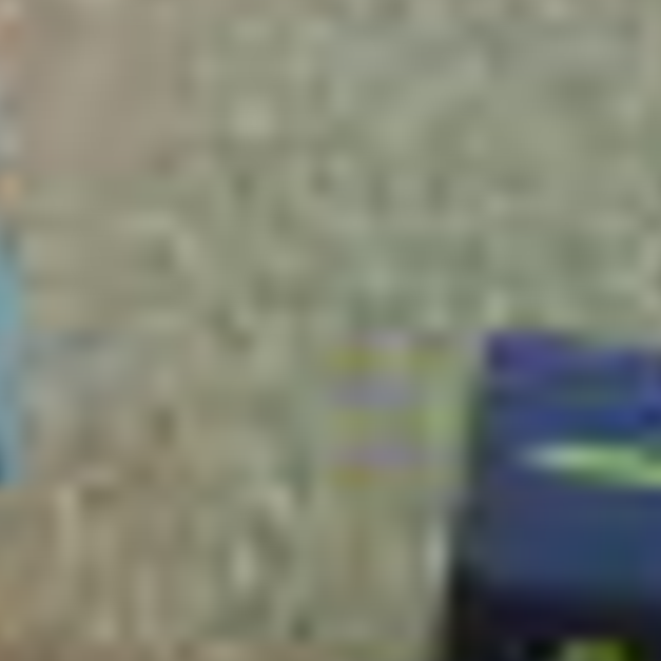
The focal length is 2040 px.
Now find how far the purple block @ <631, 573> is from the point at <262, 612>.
approx 2.3 inches
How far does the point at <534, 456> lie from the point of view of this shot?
Around 8.0 inches.
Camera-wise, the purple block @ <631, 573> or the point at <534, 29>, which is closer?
It looks like the purple block @ <631, 573> is nearer.
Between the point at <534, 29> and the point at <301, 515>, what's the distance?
Around 4.3 inches, point to point.
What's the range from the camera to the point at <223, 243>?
About 11.2 inches from the camera.
